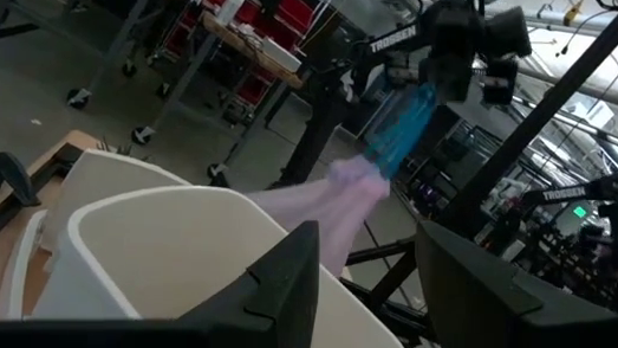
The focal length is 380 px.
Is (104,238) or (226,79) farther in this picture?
(226,79)

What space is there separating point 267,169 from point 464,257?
366.9 cm

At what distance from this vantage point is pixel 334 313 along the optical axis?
0.318m

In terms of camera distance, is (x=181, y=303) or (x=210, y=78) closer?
(x=181, y=303)

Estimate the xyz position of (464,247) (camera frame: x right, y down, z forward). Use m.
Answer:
(0.035, 0.017, 0.084)

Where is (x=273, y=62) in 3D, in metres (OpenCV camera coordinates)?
(-0.242, -0.776, 2.670)

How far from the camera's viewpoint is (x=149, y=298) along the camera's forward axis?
0.957 ft

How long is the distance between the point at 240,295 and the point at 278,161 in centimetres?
405.2

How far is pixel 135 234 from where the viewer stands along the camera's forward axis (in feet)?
0.851

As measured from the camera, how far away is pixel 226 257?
336mm

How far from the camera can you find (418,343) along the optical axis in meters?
1.020

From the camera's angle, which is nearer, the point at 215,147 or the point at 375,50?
the point at 375,50

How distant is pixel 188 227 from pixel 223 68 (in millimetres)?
3490

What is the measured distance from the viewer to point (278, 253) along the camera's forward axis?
0.083 m

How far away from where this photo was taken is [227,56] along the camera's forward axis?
11.474ft

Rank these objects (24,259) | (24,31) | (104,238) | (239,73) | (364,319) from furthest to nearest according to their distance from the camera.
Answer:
(239,73)
(24,31)
(24,259)
(364,319)
(104,238)

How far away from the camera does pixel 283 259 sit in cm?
8.0

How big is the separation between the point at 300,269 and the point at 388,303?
1.009 metres

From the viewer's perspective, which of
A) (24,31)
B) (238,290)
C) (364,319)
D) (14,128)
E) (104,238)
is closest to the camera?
(238,290)

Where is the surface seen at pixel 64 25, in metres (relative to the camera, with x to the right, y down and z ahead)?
(-1.721, -1.048, 2.790)

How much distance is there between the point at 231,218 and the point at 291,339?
0.272 metres

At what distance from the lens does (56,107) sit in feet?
7.875

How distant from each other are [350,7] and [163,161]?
372.7cm
